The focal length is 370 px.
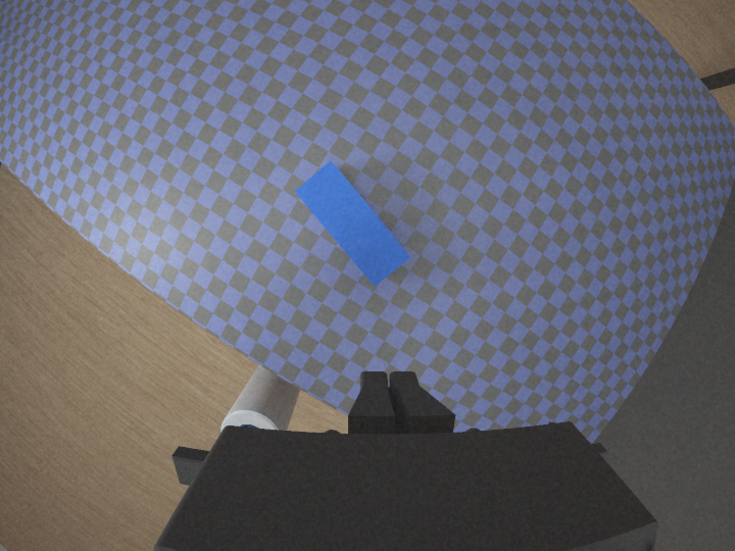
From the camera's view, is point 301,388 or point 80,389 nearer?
point 301,388

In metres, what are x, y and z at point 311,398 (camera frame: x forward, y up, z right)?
(1.387, -0.477, -0.216)

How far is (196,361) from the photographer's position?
4.458 feet

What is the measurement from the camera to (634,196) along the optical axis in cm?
43.9

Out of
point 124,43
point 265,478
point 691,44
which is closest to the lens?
point 265,478

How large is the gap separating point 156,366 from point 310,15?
1.449 metres

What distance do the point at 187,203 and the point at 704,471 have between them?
753mm

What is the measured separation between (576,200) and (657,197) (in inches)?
6.40

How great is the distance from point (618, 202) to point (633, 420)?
13.30 inches

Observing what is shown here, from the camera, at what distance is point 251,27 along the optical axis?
0.397 m

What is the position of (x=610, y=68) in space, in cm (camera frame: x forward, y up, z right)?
(40.8, 30.3, 35.7)

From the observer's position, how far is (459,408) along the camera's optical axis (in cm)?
48.5

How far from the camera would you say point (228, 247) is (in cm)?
44.4

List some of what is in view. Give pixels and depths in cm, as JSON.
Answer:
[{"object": "block", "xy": [352, 223], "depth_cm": 37.9}]

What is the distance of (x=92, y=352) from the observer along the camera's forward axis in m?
1.352

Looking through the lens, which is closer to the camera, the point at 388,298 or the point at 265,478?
the point at 265,478

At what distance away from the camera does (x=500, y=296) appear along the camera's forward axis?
460 millimetres

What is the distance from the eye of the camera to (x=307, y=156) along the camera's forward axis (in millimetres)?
428
